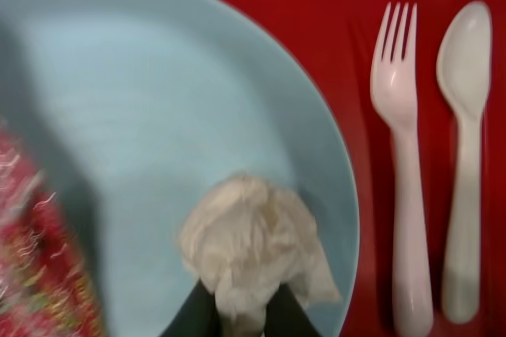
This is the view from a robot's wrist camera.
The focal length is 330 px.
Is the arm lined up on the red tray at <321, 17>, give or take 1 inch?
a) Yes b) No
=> b
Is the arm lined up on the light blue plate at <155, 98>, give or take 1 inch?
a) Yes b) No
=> b
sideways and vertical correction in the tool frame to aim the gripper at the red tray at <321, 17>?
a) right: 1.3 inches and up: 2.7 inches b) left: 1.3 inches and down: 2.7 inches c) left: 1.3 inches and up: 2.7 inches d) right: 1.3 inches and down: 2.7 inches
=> a
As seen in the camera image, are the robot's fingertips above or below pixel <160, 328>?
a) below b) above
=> b
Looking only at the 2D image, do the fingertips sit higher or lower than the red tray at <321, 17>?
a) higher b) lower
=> b
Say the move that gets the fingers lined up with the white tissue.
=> right: 0.1 inches and up: 0.5 inches
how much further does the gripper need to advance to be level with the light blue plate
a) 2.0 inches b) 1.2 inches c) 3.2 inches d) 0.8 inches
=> a
